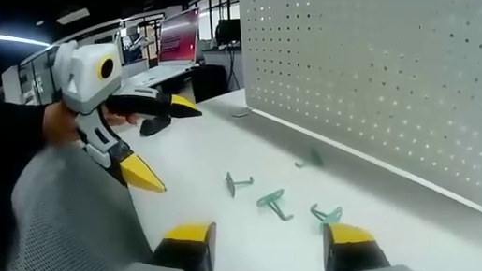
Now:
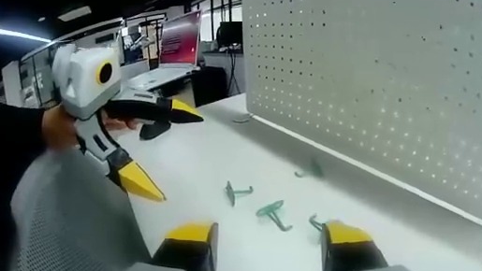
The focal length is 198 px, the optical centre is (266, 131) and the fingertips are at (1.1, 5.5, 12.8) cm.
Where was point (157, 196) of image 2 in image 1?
[158, 187]
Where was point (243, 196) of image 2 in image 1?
[244, 187]
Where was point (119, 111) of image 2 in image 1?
[119, 106]
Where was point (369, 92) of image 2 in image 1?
[367, 82]
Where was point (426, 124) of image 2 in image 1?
[425, 112]
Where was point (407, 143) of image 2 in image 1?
[407, 131]
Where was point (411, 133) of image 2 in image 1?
[410, 121]
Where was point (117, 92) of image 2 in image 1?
[118, 87]
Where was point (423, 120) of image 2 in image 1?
[422, 107]
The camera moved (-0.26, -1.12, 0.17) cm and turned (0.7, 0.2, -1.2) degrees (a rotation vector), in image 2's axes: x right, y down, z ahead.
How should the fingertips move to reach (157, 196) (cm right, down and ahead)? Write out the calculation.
Same point in image 1: (158, 187)
Lens distortion: too large to triangulate
Depth by eye ≈ 16.2 cm
Right of the camera ≈ -10.4 cm
Down from the camera ≈ 6.3 cm
Offset = (right, down, depth) − fingertips = (-10.4, 6.3, 16.2) − (1.1, 5.5, 12.8) = (-11.5, 0.8, 3.4) cm
Between the fingers? no
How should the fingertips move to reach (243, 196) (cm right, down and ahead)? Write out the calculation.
Same point in image 1: (244, 187)
Lens distortion: small
Without the rotation = (244, 187) rotated by (-0.7, -0.2, 1.2) degrees = (242, 189)
Disparity in y = 189 − 196 = -7 px, too small to triangulate
Depth by eye ≈ 30.3 cm
Right of the camera ≈ -3.6 cm
Down from the camera ≈ 10.5 cm
Offset = (right, down, depth) − fingertips = (-3.6, 10.5, 30.3) − (1.1, 5.5, 12.8) = (-4.7, 5.0, 17.5) cm
Between the fingers? no
